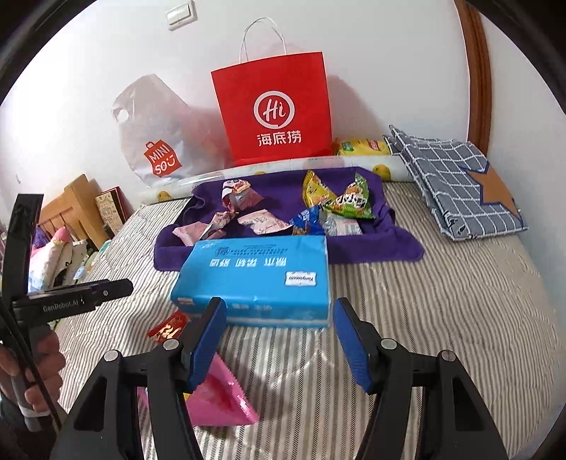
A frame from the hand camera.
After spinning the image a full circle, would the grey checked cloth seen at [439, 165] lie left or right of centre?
right
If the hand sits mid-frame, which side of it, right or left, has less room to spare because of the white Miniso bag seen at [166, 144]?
left
